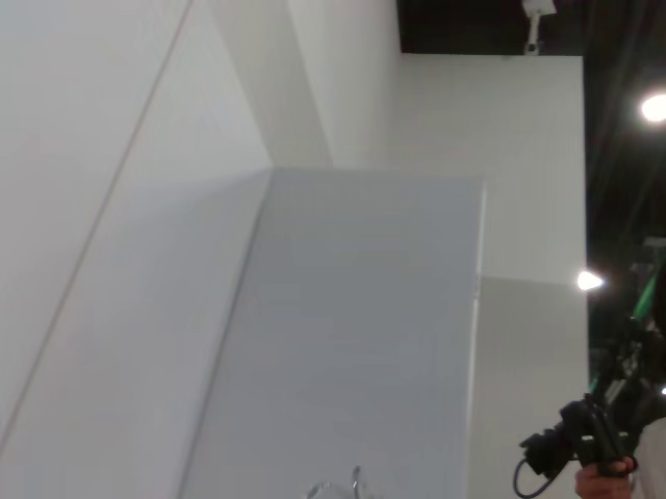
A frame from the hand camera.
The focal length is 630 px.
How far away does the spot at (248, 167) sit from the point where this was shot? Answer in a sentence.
From the lens, the spot at (248, 167) is about 1.070 m away.
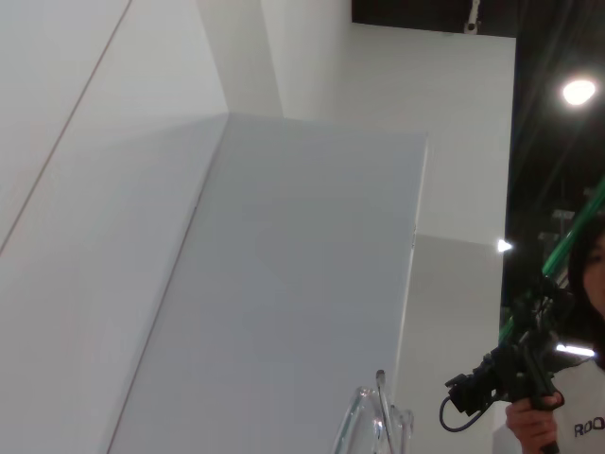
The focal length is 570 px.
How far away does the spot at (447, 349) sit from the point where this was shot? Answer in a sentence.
From the lens, the spot at (447, 349) is about 1.975 m away.
